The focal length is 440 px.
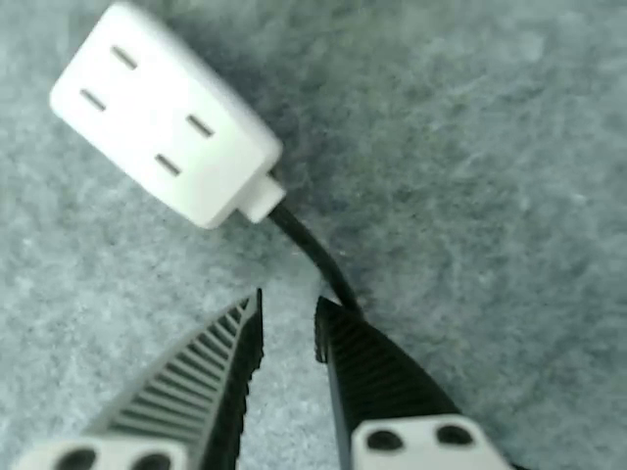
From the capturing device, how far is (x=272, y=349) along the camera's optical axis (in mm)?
127

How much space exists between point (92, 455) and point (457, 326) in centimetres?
9.2

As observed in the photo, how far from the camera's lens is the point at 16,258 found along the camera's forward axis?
124 millimetres

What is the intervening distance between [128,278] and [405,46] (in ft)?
0.30

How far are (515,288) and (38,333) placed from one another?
135 mm

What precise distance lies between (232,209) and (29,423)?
102 mm

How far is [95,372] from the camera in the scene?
13.2cm

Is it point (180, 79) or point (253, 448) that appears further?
point (253, 448)

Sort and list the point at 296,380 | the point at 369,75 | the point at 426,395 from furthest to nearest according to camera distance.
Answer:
1. the point at 296,380
2. the point at 369,75
3. the point at 426,395

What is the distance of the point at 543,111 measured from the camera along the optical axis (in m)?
0.11

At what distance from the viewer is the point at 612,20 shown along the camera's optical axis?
3.91 inches

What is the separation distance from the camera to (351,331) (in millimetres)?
104

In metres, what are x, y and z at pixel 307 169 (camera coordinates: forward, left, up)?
(0.112, -0.001, 0.015)

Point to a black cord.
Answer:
(303,245)

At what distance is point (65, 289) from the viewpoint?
125 mm

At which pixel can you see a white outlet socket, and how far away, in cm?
[162, 114], 9.3 cm

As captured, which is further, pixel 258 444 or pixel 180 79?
pixel 258 444

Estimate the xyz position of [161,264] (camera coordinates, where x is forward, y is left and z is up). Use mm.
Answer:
(122, 39, -9)

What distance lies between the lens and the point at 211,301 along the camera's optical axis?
0.406ft
